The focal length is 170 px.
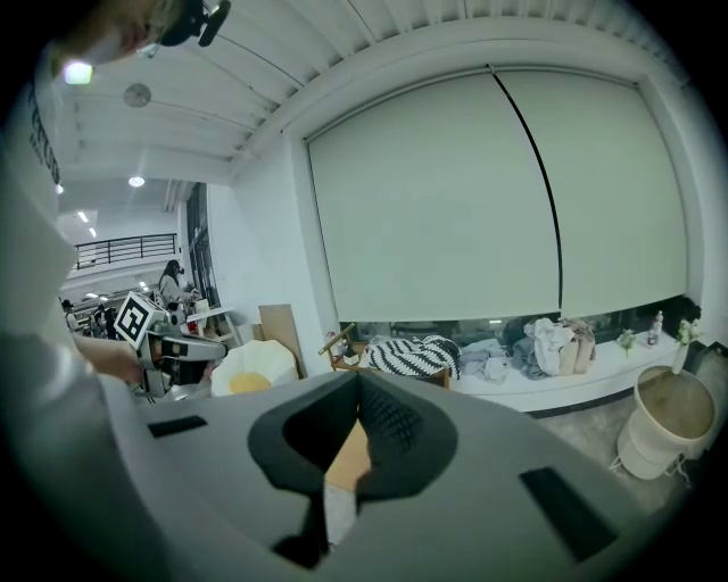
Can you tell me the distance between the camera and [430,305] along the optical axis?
117.4 centimetres

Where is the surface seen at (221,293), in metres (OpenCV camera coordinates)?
(-2.395, 0.095, 2.474)

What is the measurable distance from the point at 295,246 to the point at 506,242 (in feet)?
5.14

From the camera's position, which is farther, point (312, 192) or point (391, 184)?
point (312, 192)

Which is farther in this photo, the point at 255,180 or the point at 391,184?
the point at 255,180

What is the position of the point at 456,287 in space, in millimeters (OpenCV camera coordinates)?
(638, -9, 1067)

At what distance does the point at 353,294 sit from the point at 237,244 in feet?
5.60

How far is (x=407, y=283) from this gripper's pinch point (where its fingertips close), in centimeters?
117.2

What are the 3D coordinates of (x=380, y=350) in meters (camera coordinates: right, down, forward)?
(0.108, 0.351, 0.933)

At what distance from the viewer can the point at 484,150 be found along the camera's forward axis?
791mm

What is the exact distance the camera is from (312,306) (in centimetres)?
143.5

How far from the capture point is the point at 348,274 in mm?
1446

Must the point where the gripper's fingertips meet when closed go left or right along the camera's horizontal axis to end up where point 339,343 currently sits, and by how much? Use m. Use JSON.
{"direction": "left", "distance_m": 0.169}

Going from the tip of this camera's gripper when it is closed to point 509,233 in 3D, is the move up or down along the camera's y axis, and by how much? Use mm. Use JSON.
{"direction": "up", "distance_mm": 392}

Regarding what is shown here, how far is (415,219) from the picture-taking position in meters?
1.11

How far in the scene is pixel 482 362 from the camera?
0.98m

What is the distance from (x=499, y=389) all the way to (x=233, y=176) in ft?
11.25

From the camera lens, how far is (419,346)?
0.90 meters

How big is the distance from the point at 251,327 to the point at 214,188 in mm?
2422

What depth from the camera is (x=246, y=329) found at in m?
1.90

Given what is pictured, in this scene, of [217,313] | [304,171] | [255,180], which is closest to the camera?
[304,171]

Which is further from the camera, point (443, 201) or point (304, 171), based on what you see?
point (304, 171)

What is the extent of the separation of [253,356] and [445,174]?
232.5cm

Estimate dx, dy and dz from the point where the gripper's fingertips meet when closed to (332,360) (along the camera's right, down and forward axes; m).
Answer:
(-0.174, 0.406, 0.927)

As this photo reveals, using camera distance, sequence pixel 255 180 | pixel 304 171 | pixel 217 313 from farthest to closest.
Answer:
pixel 217 313
pixel 255 180
pixel 304 171

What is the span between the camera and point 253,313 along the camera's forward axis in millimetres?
1979

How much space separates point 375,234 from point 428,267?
1.496 ft
